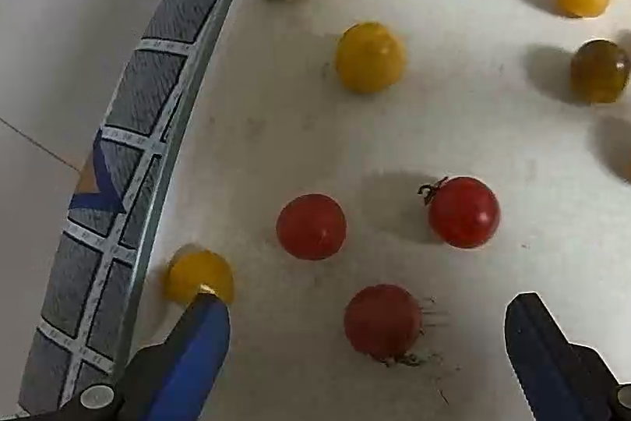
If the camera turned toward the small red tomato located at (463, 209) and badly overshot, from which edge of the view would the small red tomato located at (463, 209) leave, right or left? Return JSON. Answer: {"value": "left"}
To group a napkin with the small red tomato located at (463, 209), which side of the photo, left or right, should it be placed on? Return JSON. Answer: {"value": "right"}
